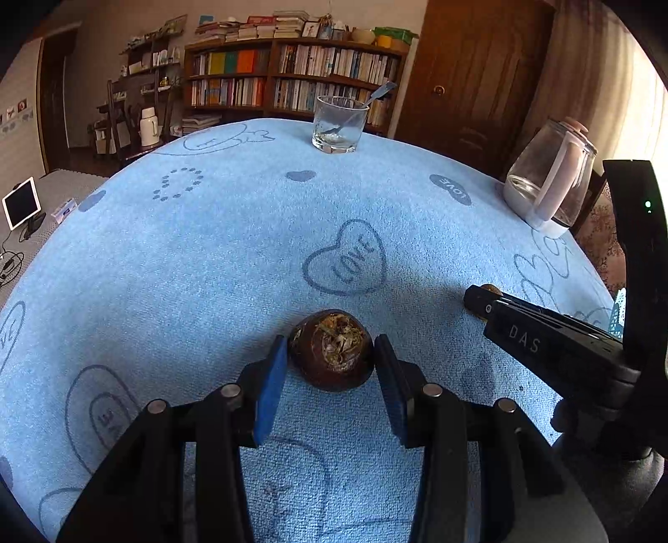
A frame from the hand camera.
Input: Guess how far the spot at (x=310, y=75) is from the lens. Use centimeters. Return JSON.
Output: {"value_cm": 125.0}
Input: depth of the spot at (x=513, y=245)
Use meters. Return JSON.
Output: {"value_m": 0.251}
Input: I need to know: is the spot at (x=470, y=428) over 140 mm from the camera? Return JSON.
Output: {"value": false}
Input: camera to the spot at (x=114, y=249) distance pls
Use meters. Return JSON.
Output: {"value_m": 0.145}
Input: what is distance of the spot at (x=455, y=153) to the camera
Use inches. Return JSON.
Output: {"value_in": 58.5}
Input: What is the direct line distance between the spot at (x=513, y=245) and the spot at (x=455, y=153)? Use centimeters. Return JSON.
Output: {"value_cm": 161.0}
